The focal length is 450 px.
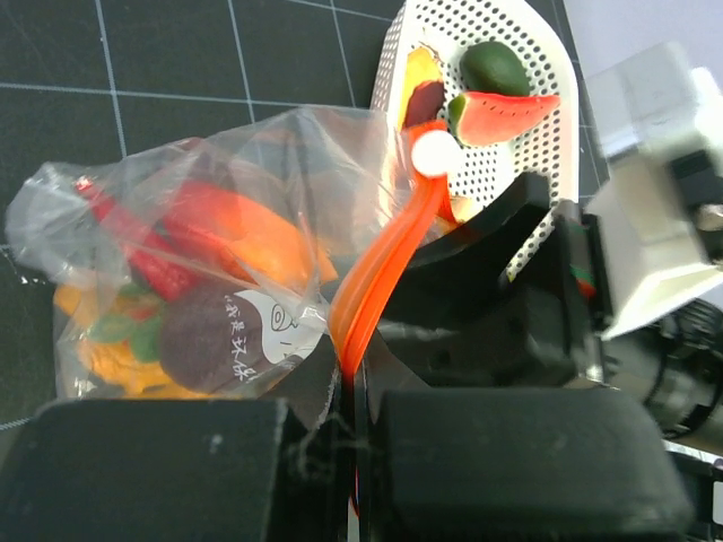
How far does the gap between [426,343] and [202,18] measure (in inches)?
13.79

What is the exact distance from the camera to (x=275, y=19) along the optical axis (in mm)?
406

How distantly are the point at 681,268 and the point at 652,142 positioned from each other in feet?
0.125

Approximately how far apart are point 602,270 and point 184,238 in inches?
7.87

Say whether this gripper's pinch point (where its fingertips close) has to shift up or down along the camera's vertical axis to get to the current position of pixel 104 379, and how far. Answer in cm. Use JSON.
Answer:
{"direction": "down", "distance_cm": 4.2}

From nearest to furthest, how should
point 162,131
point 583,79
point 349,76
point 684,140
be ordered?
1. point 684,140
2. point 162,131
3. point 349,76
4. point 583,79

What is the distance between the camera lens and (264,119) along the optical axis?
383 millimetres

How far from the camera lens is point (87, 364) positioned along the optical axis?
250 millimetres

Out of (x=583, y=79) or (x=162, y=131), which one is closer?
(x=162, y=131)

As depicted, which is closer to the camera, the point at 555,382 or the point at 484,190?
the point at 555,382

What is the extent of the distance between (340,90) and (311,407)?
409 millimetres

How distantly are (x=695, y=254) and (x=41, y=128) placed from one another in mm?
363

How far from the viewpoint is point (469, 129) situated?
1.503 ft

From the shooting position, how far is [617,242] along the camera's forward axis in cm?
14.2

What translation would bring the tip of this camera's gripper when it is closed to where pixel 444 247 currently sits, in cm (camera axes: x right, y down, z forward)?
(3.8, -2.9, 3.6)

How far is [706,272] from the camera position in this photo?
118 mm

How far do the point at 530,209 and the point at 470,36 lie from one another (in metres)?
0.430

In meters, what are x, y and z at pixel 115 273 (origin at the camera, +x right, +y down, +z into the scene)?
(-0.139, 0.000, 0.248)

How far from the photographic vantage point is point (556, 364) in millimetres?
127

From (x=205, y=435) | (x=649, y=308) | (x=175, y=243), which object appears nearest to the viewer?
(x=205, y=435)

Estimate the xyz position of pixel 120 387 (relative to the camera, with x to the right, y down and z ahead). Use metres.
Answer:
(-0.135, 0.064, 0.246)

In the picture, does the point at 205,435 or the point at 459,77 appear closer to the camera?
the point at 205,435

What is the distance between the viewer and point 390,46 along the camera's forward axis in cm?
40.8

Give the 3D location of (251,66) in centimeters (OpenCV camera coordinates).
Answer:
(-9.7, -18.1, 38.5)

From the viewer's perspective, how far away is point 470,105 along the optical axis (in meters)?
0.425

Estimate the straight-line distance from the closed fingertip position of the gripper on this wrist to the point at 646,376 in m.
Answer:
0.110

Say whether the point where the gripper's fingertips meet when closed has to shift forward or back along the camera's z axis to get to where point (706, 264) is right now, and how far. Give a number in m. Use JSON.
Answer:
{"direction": "back", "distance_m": 0.033}
